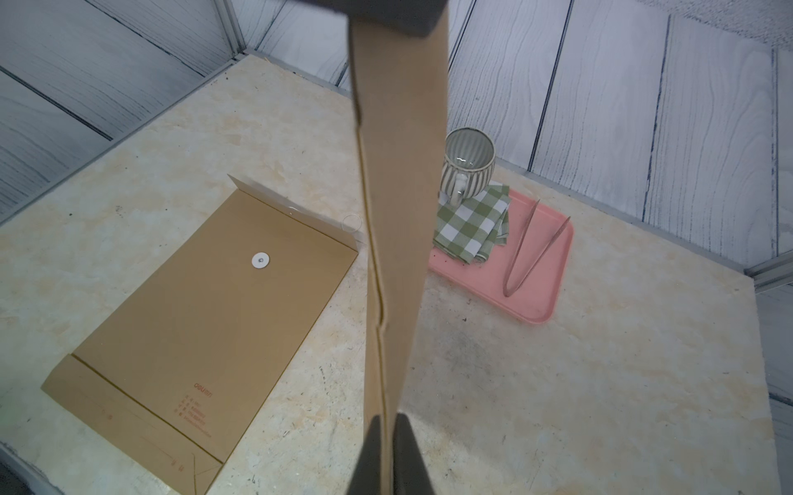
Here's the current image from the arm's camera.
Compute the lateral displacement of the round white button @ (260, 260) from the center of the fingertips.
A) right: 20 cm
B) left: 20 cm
B

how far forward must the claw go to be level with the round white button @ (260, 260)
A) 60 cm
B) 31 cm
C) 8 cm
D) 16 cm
B

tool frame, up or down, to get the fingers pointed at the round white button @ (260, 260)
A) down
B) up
A

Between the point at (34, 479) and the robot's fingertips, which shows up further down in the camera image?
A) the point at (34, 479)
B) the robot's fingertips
A

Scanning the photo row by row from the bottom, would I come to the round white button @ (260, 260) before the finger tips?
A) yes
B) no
B

